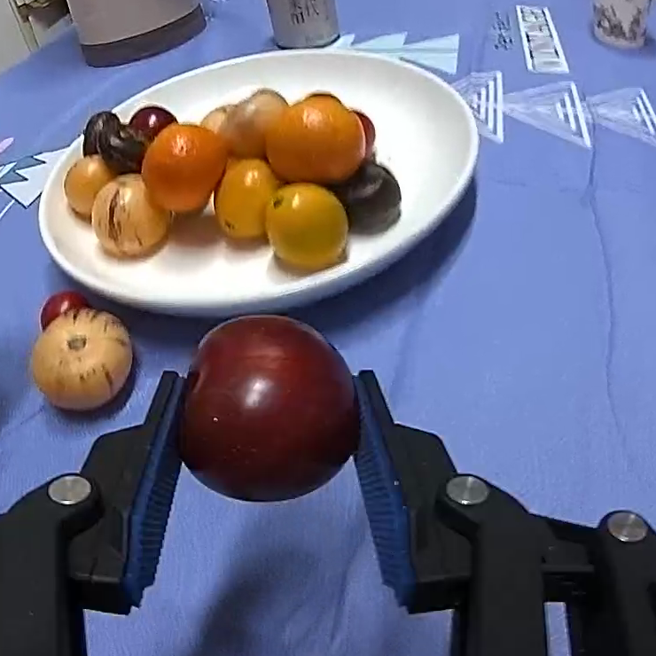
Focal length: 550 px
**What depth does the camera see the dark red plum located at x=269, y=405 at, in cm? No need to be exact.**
In this image, the depth of the dark red plum located at x=269, y=405 is roughly 10 centimetres.

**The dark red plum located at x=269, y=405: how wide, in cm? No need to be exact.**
The dark red plum located at x=269, y=405 is roughly 4 centimetres across.

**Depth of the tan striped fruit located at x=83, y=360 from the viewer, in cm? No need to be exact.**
The range from the camera to the tan striped fruit located at x=83, y=360 is 21 centimetres.

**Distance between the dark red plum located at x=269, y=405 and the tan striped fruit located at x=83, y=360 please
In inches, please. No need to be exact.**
Measured point to point, the dark red plum located at x=269, y=405 and the tan striped fruit located at x=83, y=360 are 5 inches apart.

